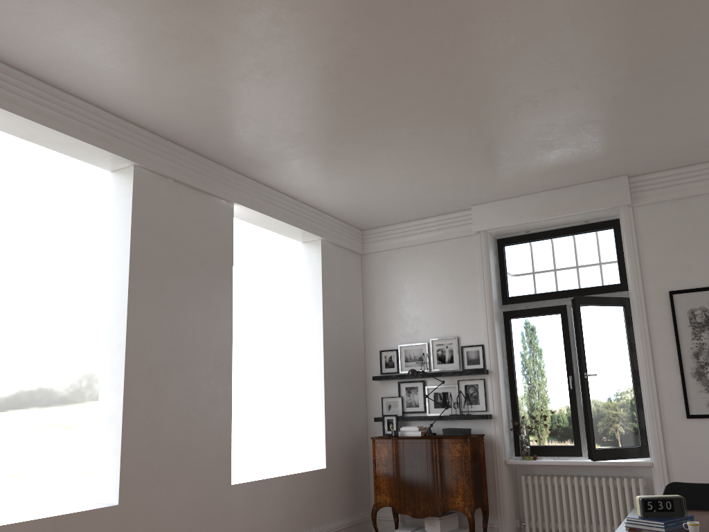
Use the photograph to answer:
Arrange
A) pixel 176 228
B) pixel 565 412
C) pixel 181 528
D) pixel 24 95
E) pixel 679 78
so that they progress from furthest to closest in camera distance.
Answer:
pixel 565 412
pixel 176 228
pixel 181 528
pixel 679 78
pixel 24 95

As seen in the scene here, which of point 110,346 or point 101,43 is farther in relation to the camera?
point 110,346

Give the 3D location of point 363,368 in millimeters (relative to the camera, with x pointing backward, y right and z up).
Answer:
(-8224, 116, -1198)

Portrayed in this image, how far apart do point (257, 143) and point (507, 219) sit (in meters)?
3.29

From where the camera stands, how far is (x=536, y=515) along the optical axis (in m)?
7.09

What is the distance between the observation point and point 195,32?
4053mm

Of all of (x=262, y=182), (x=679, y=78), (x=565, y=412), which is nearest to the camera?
(x=679, y=78)

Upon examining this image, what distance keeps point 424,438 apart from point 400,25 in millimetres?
4530

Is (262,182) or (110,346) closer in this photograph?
(110,346)

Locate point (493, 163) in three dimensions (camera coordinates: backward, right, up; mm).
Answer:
(-6392, 1445, 1210)

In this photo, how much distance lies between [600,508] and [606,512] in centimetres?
7

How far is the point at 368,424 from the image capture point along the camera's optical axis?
319 inches

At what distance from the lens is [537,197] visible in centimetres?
730

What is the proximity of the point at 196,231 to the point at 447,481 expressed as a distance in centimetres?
381

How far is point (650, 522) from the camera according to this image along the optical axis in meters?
3.75

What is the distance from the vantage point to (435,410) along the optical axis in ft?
25.0

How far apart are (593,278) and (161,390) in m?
4.99

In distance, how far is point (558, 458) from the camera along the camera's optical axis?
23.3 ft

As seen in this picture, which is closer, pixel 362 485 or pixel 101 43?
pixel 101 43

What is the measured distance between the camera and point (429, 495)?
6.80 metres

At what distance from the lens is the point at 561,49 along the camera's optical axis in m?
4.38

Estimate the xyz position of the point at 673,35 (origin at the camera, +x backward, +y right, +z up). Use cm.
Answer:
(-426, 221, 169)

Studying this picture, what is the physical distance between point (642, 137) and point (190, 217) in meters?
4.39
